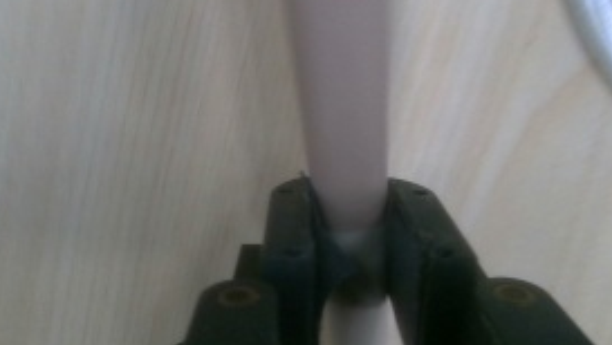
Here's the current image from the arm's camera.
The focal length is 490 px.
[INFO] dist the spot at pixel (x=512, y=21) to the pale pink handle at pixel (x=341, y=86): 6.4 centimetres.
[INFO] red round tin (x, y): Not found.
